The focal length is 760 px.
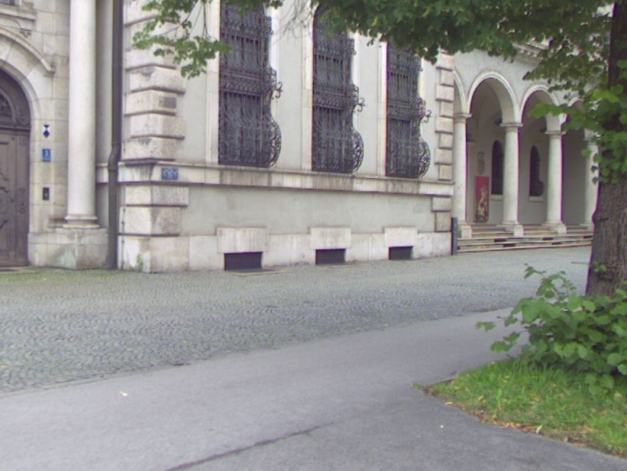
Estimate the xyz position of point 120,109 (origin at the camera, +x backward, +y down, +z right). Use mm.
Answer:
(-14581, -2406, -3775)

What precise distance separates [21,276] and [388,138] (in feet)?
34.8

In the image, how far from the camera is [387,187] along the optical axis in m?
20.3

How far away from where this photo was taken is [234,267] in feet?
51.8

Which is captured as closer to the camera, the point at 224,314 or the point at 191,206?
the point at 224,314

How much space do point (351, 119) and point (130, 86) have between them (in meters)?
6.31

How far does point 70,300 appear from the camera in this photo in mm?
10700

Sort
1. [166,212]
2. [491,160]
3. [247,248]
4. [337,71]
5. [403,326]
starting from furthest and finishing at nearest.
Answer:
[491,160] > [337,71] > [247,248] > [166,212] > [403,326]

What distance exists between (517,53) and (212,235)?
9.60 metres

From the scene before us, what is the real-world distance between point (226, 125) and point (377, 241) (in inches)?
226

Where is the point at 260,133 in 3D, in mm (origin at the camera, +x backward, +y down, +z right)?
(-16864, -2170, -1161)

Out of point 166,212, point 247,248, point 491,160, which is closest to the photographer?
point 166,212

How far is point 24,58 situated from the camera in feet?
46.9

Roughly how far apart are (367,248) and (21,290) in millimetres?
10318

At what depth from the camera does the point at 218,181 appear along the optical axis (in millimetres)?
15503

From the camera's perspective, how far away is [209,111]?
1526 centimetres

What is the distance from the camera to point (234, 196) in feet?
52.3

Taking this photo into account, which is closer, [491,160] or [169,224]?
[169,224]

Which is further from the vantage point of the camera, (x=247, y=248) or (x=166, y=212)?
(x=247, y=248)

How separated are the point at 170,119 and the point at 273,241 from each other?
3.83 meters

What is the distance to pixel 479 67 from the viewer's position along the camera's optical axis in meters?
27.6

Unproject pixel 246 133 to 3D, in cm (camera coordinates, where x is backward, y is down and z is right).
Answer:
(-1714, -221, -150)

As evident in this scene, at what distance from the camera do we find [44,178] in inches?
585
